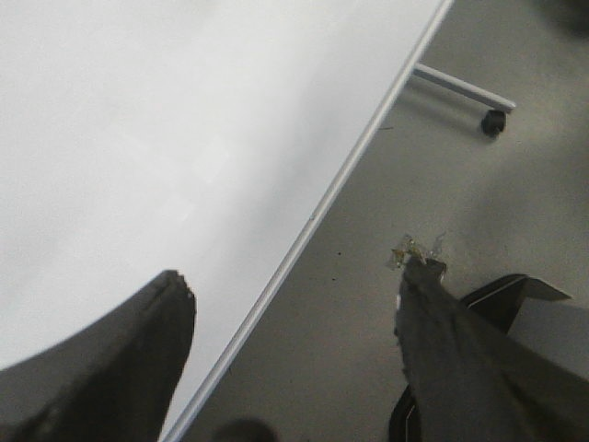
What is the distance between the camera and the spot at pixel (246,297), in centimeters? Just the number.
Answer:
45.5
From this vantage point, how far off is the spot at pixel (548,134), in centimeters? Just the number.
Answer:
117.8
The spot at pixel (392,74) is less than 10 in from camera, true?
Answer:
No
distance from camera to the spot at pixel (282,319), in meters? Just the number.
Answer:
1.097
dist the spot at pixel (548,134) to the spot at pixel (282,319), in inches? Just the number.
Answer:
32.7
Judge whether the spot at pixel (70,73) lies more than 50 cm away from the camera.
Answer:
No
